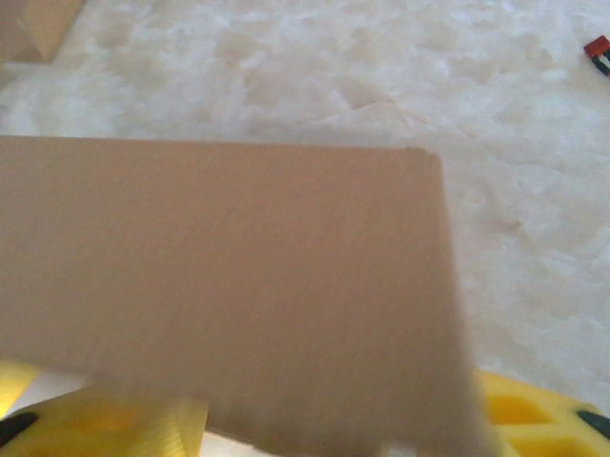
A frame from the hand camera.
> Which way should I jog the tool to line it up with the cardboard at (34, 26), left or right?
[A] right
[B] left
B
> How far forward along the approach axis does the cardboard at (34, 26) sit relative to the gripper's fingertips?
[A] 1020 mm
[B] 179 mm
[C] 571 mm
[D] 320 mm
D
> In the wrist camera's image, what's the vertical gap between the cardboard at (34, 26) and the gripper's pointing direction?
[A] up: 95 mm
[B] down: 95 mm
A
